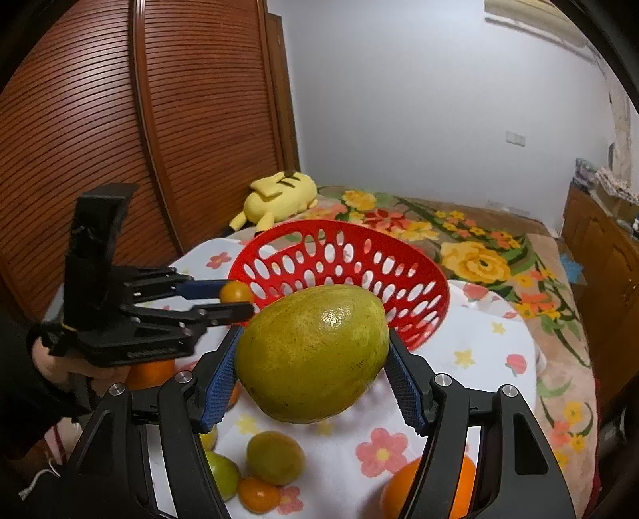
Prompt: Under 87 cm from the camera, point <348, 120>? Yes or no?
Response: No.

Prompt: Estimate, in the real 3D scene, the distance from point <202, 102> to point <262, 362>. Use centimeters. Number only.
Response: 104.9

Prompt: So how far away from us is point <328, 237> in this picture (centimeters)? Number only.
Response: 35.9

